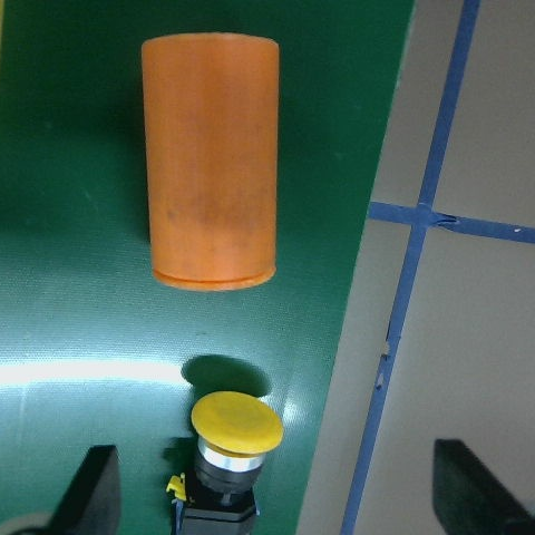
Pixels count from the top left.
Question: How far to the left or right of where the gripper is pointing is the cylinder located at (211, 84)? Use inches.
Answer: Left: 0.7 in

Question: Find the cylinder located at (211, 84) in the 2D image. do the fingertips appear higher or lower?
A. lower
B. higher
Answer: A

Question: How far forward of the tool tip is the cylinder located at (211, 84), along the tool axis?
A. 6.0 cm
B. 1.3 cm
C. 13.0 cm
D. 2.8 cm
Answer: B

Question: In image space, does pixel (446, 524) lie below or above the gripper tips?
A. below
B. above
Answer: A

